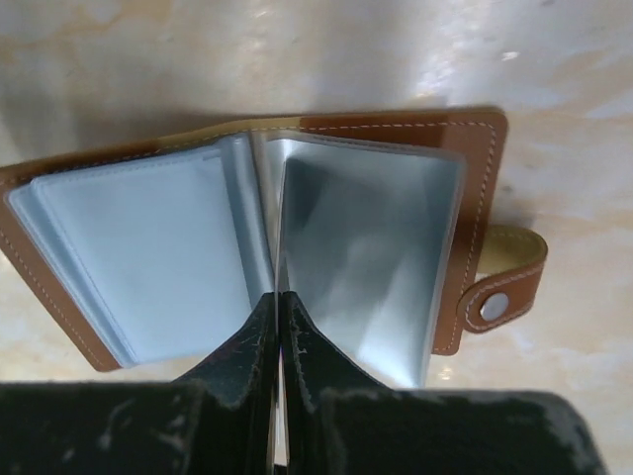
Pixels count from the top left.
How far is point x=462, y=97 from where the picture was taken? Looks like 11.9 centimetres.
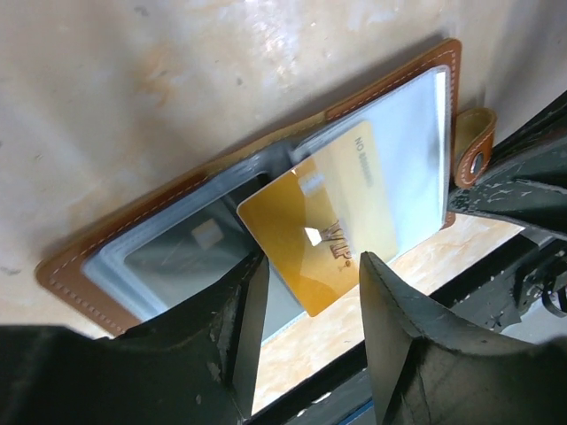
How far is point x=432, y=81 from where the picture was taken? Looks like 13.7 centimetres.
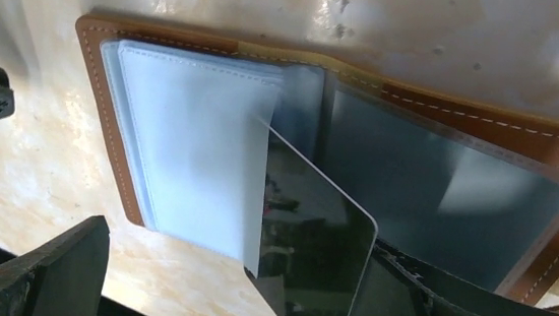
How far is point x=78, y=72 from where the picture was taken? Looks like 16.1 centimetres.
